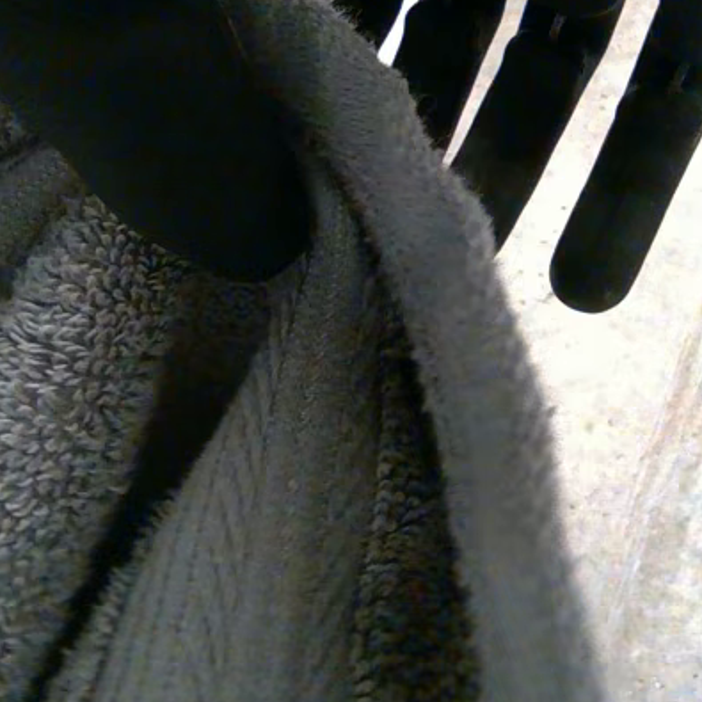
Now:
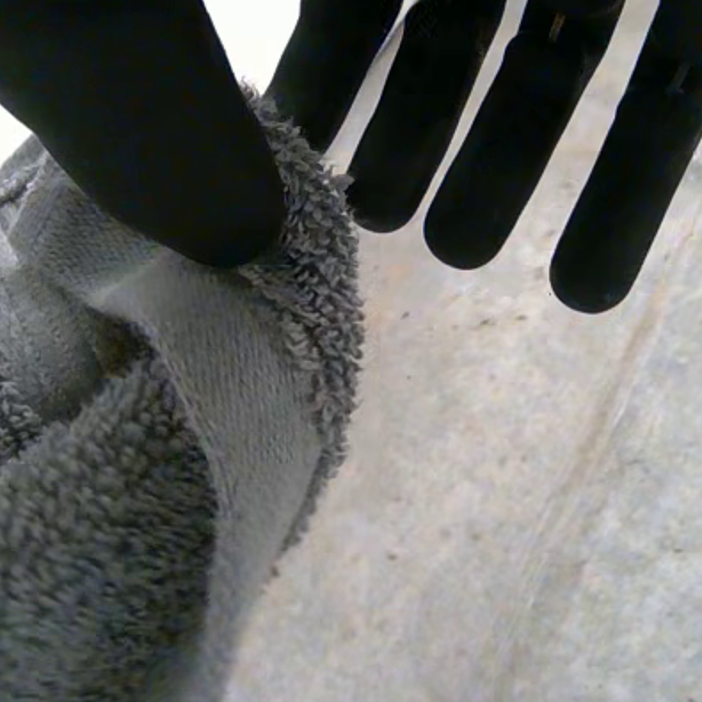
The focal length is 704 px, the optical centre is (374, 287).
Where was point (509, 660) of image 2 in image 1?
[621, 625]
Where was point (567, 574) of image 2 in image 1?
[672, 533]
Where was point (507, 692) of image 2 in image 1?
[624, 658]
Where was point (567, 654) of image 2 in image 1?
[683, 614]
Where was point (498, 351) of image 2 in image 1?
[570, 319]
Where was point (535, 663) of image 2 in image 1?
[650, 626]
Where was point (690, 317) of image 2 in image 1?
out of view
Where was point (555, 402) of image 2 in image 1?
[636, 362]
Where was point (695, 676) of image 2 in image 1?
out of view
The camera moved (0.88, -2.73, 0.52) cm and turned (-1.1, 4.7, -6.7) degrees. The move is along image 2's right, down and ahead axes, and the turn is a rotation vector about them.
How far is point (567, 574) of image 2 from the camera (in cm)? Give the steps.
In image 1: (672, 533)
Lens distortion: small
Corrected for the turn = (672, 533) rotated by (1.1, -4.7, 6.7) degrees = (576, 540)
Parallax in y = 540 - 574 = -34 px
Pixels from centre = 540 - 287 = 253 px
Depth = (focal length * move down - pixels from centre * move ahead) / parallax = (704 * (-2.73) - 253 * 0.52) / (-34) = (-1921.92 - 131.56) / (-34) = -2053.48 / (-34) = 60.4 cm
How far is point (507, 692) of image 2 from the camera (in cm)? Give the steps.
In image 1: (624, 658)
Lens distortion: small
Corrected for the turn = (624, 658) rotated by (1.1, -4.7, 6.7) degrees = (516, 655)
Parallax in y = 655 - 692 = -37 px
Pixels from centre = 655 - 287 = 368 px
Depth = (focal length * move down - pixels from centre * move ahead) / parallax = (704 * (-2.73) - 368 * 0.52) / (-37) = (-1921.92 - 191.36) / (-37) = -2113.28 / (-37) = 57.1 cm
